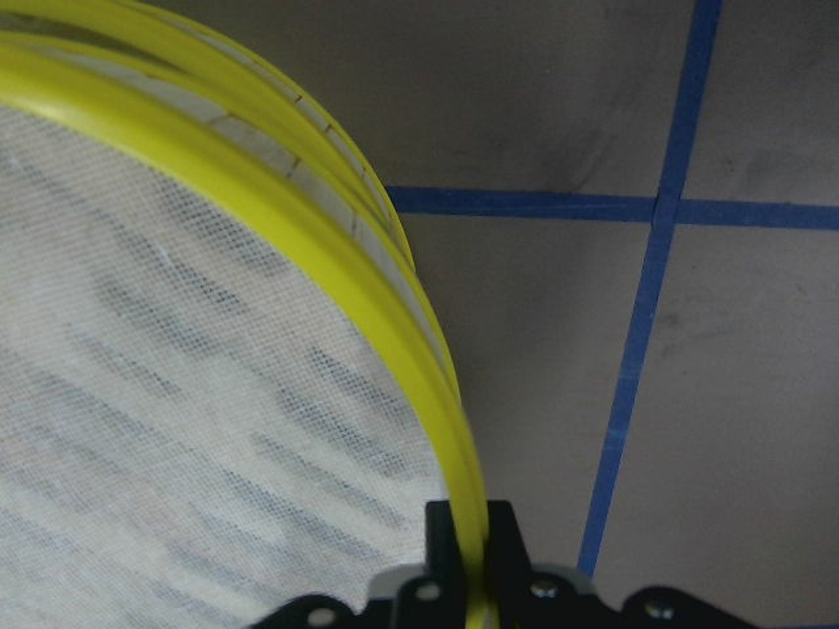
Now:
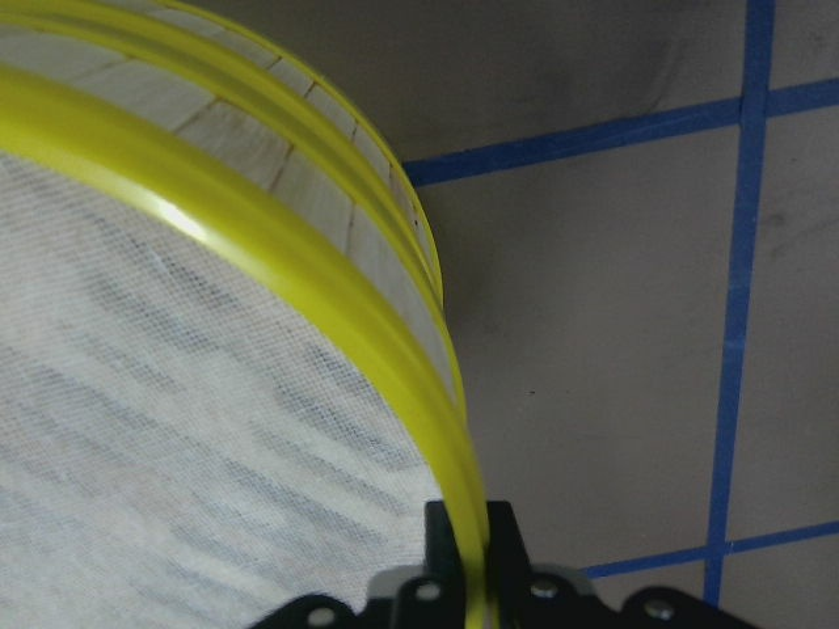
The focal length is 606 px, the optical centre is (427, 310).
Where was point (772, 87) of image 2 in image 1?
[684, 196]
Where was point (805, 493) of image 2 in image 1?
hidden
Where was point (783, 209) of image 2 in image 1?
[678, 311]
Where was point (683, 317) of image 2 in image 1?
[573, 397]
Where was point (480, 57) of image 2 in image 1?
[427, 101]
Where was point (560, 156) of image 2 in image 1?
[484, 214]
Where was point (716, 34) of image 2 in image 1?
[643, 136]
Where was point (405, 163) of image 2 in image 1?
hidden
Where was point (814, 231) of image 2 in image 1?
[703, 338]
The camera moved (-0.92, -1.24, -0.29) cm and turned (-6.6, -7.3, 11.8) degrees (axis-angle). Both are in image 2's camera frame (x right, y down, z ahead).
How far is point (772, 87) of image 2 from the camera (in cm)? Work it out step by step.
Match in image 1: (684, 196)
Lens distortion: small
Corrected for the turn = (684, 196) rotated by (6.6, 7.3, -11.8) degrees = (751, 48)
Disparity in y = 48 − 87 = -39 px
Pixels from centre = 48 − 310 = -262 px
Depth = (focal length × move down − pixels from centre × move ahead) ÷ disparity = (606 × (-1.24) − (-262) × (-0.29)) ÷ (-39) = (-751.44 − 75.98) ÷ (-39) = -827.42 ÷ (-39) = 21.2 cm
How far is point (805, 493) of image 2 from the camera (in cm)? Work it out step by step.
Match in image 1: hidden, so can't triangulate
Estimated depth ≈ 31.7 cm
